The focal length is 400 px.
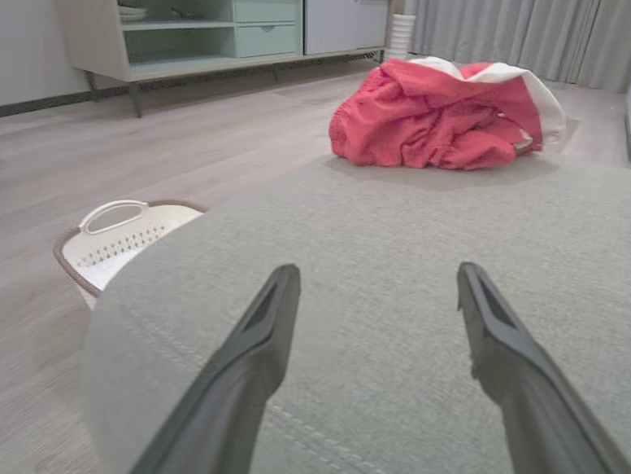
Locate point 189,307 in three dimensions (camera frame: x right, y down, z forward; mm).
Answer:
(-77, 44, 261)

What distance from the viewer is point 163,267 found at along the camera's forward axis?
0.983 feet

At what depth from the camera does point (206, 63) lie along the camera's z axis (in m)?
1.908

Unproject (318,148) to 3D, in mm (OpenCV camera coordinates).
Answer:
(16, -331, 1516)

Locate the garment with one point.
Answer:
(437, 113)

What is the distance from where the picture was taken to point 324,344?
0.219 meters

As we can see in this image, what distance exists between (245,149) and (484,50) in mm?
3029

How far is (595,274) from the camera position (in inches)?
9.26

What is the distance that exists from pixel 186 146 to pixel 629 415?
5.014ft

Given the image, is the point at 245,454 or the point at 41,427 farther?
the point at 41,427

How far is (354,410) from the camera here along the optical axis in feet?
0.623

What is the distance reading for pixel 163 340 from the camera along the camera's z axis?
9.95 inches

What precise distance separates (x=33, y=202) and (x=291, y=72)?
1.960 meters

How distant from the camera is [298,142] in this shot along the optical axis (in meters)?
1.555

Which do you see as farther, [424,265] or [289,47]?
[289,47]

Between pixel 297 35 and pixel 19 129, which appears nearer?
pixel 19 129

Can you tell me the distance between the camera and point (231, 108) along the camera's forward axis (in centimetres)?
193.5

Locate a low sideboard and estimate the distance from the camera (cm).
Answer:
(214,23), 187.4 cm

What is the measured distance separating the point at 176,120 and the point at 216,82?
75.6 centimetres
